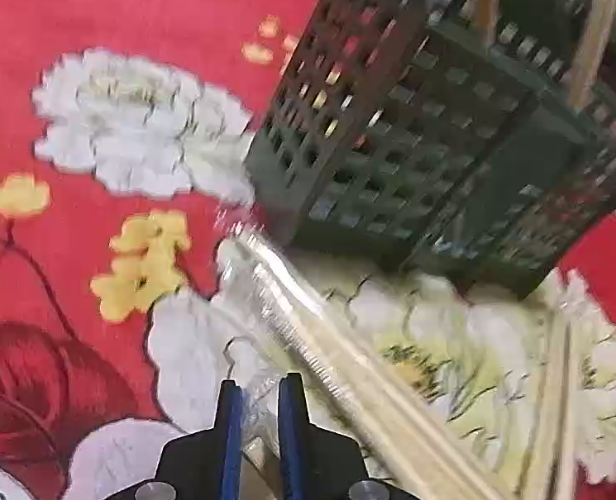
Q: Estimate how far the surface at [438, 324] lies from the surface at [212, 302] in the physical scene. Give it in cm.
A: 10.0 centimetres
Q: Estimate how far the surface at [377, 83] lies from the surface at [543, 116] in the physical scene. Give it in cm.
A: 7.4 centimetres
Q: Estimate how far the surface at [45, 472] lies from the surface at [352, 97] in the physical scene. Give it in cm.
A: 14.4 centimetres
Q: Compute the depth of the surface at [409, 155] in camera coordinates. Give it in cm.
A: 18.1 centimetres
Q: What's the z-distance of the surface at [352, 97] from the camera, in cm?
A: 16.6 centimetres
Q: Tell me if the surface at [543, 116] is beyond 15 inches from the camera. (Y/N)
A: N
